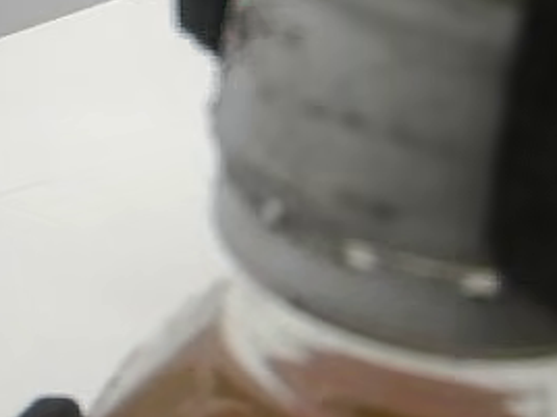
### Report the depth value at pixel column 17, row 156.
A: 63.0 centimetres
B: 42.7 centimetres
B

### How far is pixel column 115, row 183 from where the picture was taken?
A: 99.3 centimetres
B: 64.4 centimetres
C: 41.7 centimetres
C

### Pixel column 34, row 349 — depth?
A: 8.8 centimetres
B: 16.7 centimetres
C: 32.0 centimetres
C

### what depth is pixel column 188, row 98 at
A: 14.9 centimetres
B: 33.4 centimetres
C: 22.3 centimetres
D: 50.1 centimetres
D

